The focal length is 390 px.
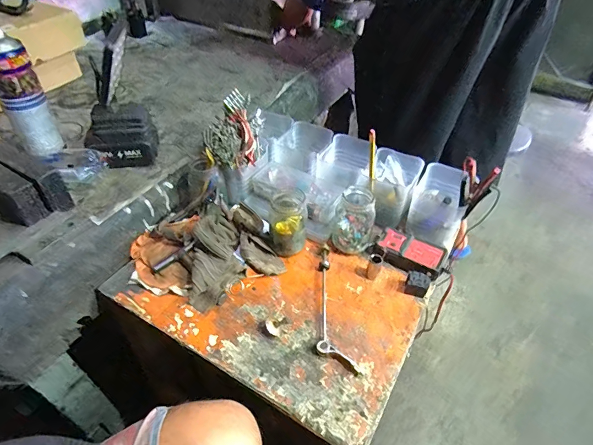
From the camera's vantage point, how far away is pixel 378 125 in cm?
96.7

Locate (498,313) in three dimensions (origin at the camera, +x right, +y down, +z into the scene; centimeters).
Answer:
(58.6, 26.4, 114.5)

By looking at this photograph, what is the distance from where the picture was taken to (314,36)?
4.029 ft

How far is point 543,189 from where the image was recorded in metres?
1.589

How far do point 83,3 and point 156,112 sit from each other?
57.5 cm

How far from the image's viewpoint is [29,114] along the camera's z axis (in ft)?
2.018

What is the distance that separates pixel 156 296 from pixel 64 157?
302 mm

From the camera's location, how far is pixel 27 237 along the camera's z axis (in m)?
0.522

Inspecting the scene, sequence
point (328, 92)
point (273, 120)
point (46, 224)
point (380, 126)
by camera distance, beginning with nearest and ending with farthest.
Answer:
point (46, 224)
point (273, 120)
point (380, 126)
point (328, 92)

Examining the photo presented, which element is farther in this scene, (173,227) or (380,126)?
(380,126)

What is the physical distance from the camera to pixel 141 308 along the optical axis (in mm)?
565

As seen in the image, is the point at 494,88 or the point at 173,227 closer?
the point at 173,227

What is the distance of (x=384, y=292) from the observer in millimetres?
599

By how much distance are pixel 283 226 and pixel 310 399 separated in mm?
259

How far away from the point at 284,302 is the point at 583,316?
1.020 metres

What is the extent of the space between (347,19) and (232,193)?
3.000 ft

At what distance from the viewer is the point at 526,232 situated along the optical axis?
1.376m

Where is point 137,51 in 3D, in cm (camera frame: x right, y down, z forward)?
(-45.3, -48.8, 109.6)

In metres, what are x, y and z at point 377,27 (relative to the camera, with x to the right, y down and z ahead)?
(0.182, -0.437, 0.874)

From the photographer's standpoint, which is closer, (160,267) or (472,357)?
(160,267)

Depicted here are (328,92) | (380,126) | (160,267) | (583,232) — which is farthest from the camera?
(583,232)

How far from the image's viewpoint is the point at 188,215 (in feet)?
2.225

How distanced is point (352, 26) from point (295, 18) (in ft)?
0.917
